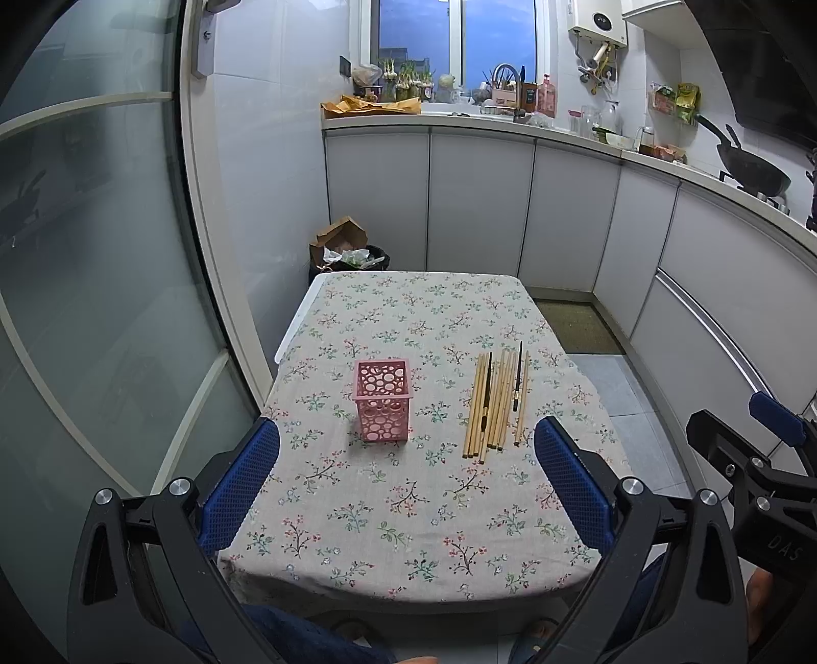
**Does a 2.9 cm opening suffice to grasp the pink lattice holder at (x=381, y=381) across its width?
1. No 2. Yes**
1

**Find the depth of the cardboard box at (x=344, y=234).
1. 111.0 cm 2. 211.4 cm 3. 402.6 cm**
1

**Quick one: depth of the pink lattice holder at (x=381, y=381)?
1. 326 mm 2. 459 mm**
2

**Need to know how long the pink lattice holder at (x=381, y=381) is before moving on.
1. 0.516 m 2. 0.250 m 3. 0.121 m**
3

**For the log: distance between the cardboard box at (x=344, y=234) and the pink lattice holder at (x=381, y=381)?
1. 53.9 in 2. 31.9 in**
2

